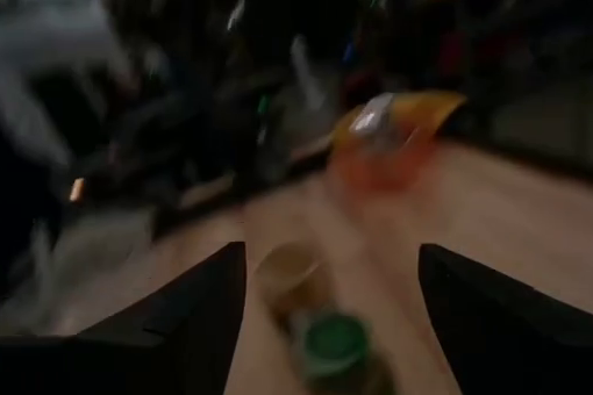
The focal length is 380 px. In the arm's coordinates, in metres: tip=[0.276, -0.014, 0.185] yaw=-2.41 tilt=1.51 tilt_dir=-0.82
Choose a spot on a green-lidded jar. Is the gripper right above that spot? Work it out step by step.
Green-lidded jar: at (344, 371)
Where the gripper would land: below the picture
Error right in the picture ≈ -0.032 m
Error up in the picture ≈ 0.085 m
Picture right, in the arm's axes = (cos(yaw), sin(yaw)) = (cos(-2.41), sin(-2.41)) = (-0.744, -0.668)
Picture up, in the arm's axes = (-sin(yaw), cos(yaw)) = (0.668, -0.744)
Move = error right × picture right + error up × picture up = -0.032 × (-0.744, -0.668) + 0.085 × (0.668, -0.744) = (0.081, -0.042) m
New position = tip + move = (0.276, -0.014) + (0.081, -0.042) = (0.357, -0.056) m
Distance to move = √(0.081² + (-0.042)²) = 0.091 m
Lined up (within 0.02 m)? 0.091 ≥ 0.02, so no
